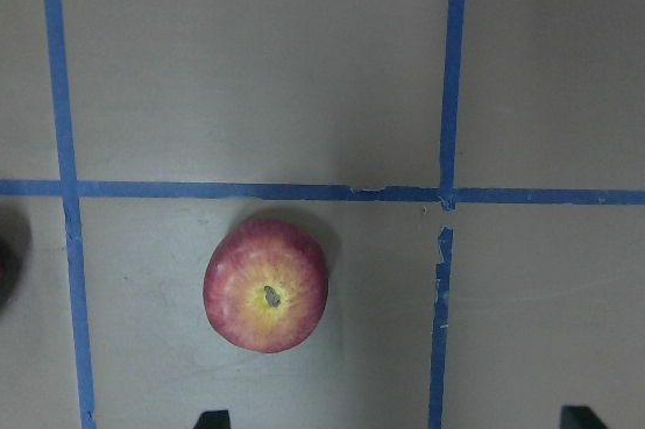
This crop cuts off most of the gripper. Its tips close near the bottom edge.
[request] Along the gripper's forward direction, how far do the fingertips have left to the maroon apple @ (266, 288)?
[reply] Counting only the direction the gripper points, the maroon apple @ (266, 288) is ahead of the jaw tips by 5 inches.
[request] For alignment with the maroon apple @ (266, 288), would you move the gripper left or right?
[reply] In this image, the maroon apple @ (266, 288) sits on the gripper's left.
